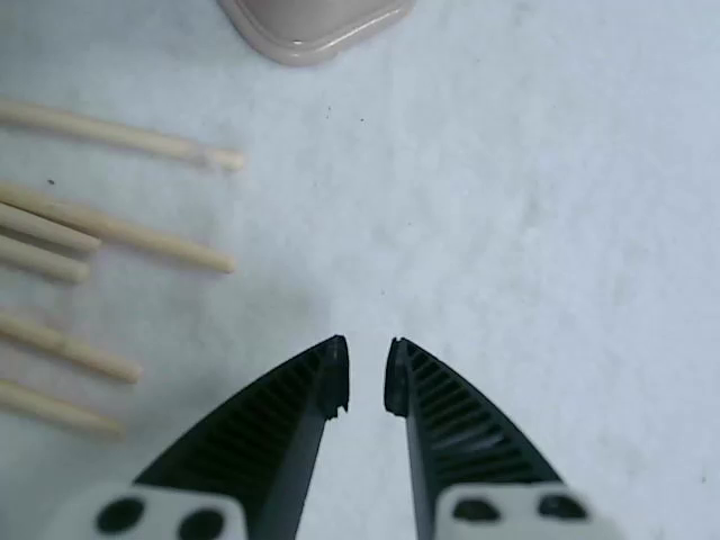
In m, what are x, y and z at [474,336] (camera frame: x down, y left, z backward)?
(0.026, -0.040, -0.200)

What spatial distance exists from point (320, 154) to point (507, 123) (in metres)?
0.084

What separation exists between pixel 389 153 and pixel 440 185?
0.024 meters

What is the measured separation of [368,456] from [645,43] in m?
0.230

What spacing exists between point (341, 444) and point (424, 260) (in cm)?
7.6

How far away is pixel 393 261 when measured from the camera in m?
0.197

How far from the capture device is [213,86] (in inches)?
7.43

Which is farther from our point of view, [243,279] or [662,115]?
[662,115]

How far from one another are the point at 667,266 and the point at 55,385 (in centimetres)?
24.4

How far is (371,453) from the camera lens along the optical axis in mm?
184

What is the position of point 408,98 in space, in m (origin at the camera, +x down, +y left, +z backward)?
(-0.071, -0.015, -0.208)

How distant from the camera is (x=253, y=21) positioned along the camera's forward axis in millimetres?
185

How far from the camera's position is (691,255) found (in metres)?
0.228

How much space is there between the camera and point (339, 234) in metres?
0.193

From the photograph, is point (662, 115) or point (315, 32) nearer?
point (315, 32)

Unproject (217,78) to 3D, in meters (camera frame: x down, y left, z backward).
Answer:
(-0.072, 0.058, -0.189)

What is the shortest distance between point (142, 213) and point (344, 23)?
10.0 cm

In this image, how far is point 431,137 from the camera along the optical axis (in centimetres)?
20.9

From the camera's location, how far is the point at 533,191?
21.6cm

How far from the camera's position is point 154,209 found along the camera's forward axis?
177 mm
